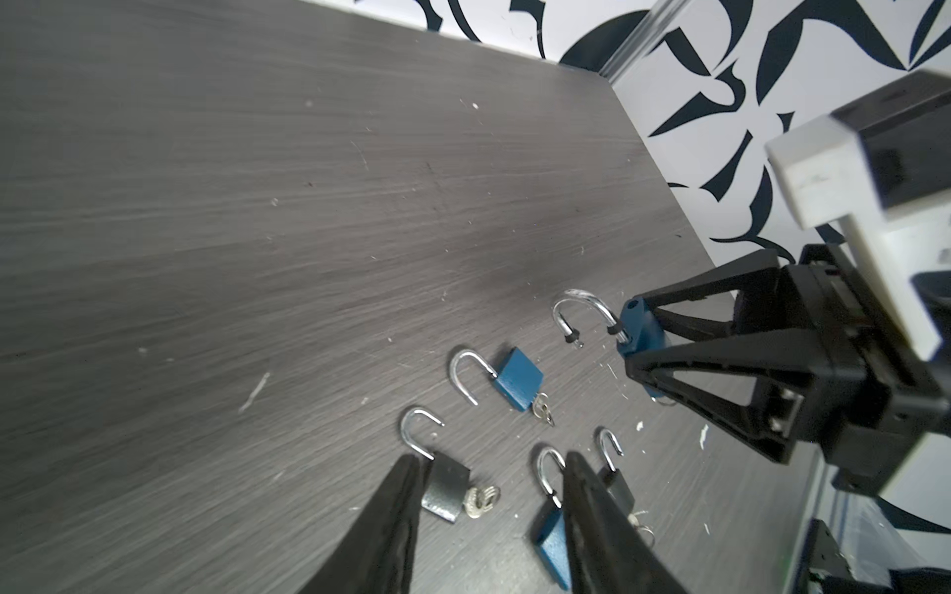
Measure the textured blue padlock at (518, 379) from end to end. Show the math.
True size ≈ 3.8 cm
Opposite edges: (502, 363), (535, 396)
Apparent size = √((535 − 502)² + (396 − 363)²) = 47 px
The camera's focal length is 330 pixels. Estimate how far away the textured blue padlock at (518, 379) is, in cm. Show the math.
Distance from the camera = focal length × true size / apparent size = 330 × 3.8 / 47 = 26.7 cm
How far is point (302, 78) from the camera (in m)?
0.296
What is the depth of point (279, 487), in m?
0.183
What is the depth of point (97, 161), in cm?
19.8
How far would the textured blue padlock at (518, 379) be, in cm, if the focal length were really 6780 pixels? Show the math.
Distance from the camera = focal length × true size / apparent size = 6780 × 3.8 / 47 = 548.2 cm
